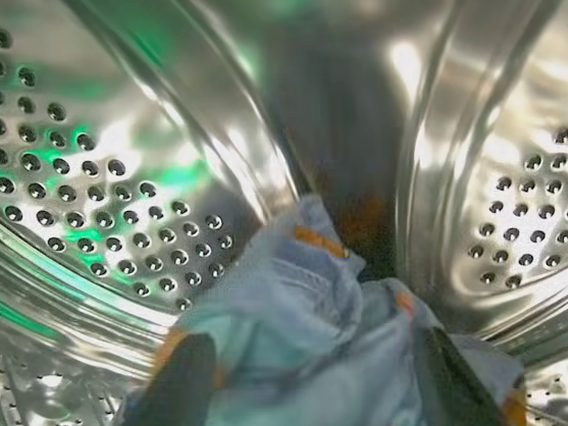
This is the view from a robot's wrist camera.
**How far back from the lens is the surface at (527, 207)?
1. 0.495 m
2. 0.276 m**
2

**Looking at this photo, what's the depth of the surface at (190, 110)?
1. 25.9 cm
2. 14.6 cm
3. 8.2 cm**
1

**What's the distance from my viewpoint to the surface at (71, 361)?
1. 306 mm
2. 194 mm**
1

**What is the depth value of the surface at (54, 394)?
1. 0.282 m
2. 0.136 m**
1

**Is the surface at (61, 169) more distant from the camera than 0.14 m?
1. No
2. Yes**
2

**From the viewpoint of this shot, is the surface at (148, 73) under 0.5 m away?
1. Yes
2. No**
1

